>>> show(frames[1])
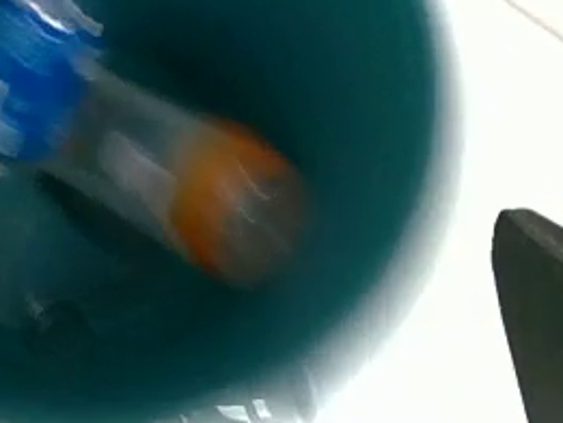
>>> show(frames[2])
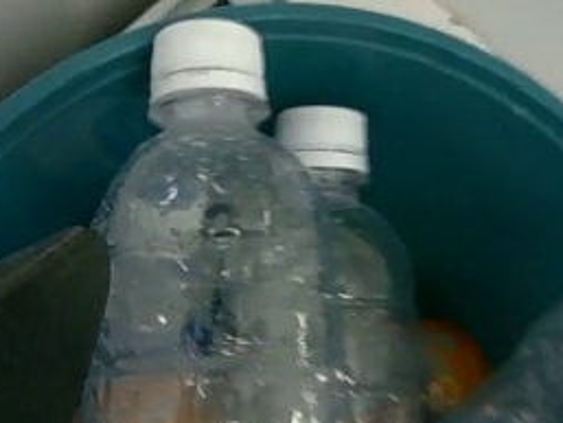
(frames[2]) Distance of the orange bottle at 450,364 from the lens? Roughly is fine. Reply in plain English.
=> In camera coordinates, the orange bottle at 450,364 has a depth of 0.36 m.
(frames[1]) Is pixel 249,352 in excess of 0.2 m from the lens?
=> Yes.
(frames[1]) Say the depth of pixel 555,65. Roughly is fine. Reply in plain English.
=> Pixel 555,65 sits 0.68 m from the camera.
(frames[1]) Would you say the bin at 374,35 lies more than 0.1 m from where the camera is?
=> Yes.
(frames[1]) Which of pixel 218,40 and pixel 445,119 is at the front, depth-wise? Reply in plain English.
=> Of the two, pixel 218,40 and pixel 445,119, the one nearest the camera is pixel 445,119.
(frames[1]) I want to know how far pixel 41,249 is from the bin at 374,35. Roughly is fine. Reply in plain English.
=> The vector from pixel 41,249 to the bin at 374,35 has a length of 0.26 m.
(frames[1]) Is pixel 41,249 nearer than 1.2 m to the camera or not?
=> Yes.
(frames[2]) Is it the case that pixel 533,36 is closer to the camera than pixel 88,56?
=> No.
